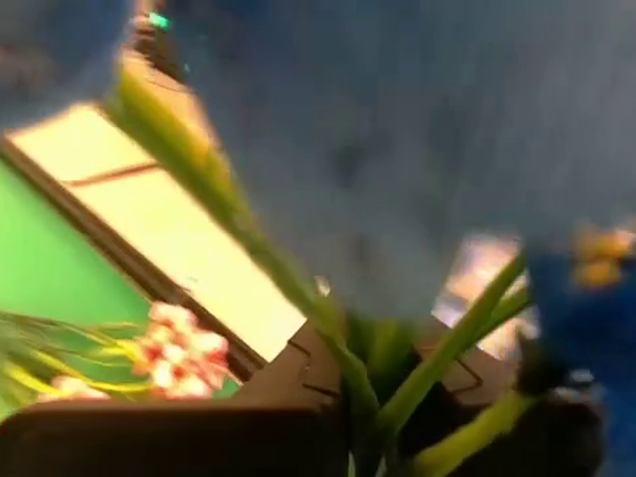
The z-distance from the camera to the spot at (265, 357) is 15.1 inches.
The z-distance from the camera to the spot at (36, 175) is 20.0 inches.
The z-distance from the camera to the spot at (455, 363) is 2.6 inches.
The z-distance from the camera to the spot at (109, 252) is 17.4 inches.
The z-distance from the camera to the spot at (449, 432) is 2.4 inches.
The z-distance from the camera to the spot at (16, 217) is 17.7 inches.
